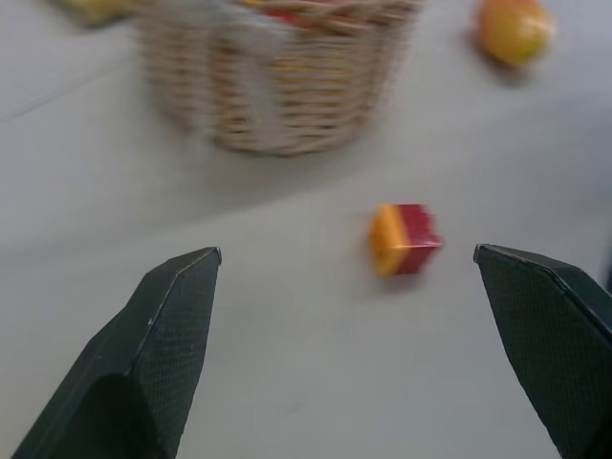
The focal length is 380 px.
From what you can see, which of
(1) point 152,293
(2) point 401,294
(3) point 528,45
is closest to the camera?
(1) point 152,293

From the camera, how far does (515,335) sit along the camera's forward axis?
8.2 centimetres

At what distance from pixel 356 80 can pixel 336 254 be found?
0.114 metres

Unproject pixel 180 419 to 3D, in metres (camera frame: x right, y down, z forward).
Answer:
(-0.023, 0.035, 0.069)

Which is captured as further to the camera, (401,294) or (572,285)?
(401,294)

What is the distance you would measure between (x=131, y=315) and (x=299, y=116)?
205 millimetres

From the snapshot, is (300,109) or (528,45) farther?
(528,45)

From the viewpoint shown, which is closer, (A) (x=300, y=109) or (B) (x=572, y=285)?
(B) (x=572, y=285)

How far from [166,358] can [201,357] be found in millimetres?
19

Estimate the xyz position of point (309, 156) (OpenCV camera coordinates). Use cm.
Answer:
(0.3, -5.5, 27.6)

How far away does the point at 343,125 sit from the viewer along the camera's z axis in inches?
10.59

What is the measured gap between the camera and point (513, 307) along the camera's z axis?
8.4cm

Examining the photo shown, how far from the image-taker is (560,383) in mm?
68

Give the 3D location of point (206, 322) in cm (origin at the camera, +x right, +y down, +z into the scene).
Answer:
(-2.3, 2.1, 8.8)

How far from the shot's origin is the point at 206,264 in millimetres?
90

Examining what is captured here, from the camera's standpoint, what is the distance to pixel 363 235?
0.241 meters

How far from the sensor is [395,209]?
22.6 centimetres

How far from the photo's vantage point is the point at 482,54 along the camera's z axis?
0.381 m

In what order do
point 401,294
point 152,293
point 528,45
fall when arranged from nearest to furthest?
point 152,293, point 401,294, point 528,45

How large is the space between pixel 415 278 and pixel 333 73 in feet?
0.440

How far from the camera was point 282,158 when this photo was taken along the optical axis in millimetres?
271

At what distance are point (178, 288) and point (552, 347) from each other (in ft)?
0.236

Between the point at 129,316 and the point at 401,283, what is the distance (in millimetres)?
181
